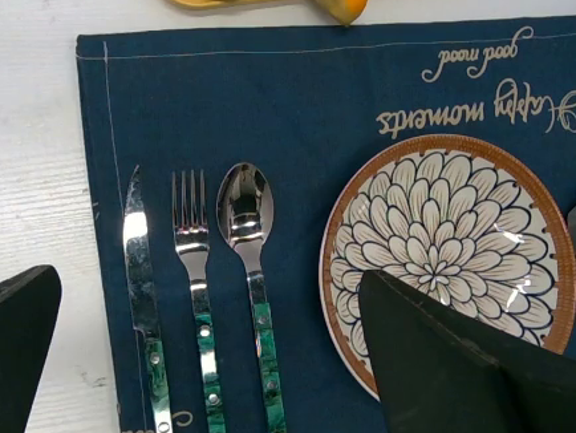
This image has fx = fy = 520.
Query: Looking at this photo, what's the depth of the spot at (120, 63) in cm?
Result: 35.6 cm
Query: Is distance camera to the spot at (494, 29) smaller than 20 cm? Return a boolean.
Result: false
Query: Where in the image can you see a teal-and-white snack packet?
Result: This image doesn't seem to have a teal-and-white snack packet in it.
